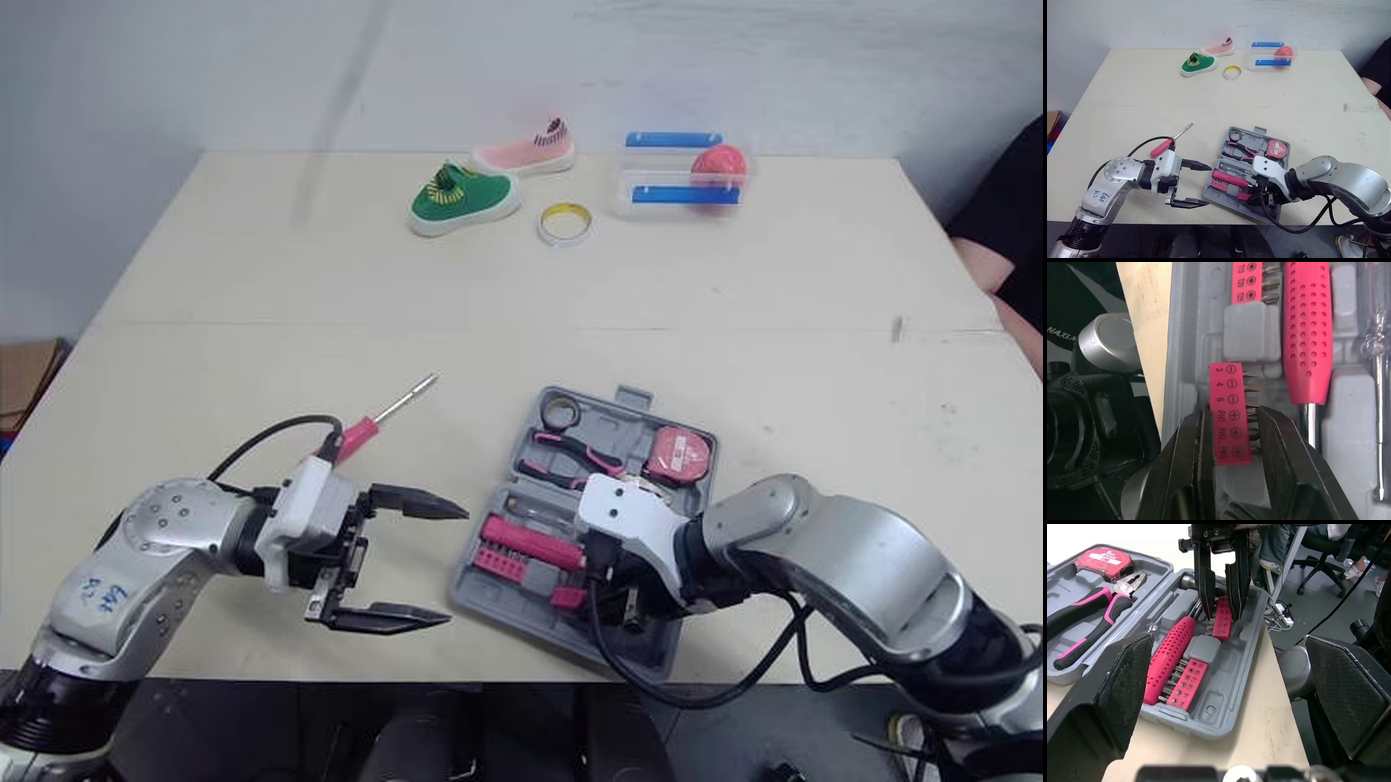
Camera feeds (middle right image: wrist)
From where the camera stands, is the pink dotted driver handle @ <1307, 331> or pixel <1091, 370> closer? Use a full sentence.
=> Of the pink dotted driver handle @ <1307, 331> and pixel <1091, 370>, the camera is closer to the pink dotted driver handle @ <1307, 331>.
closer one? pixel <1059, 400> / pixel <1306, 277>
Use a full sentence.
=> Comparing pixel <1059, 400> and pixel <1306, 277>, the smaller distance from the camera belongs to pixel <1306, 277>.
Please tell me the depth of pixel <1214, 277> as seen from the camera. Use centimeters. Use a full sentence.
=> Pixel <1214, 277> lies at roughly 13.3 cm from the camera.
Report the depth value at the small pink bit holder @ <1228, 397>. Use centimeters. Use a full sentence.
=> In camera coordinates, the small pink bit holder @ <1228, 397> has a depth of 9.7 cm.
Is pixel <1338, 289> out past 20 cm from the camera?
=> No
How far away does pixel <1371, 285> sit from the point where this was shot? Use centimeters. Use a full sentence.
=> Pixel <1371, 285> is at a depth of 10.0 cm.
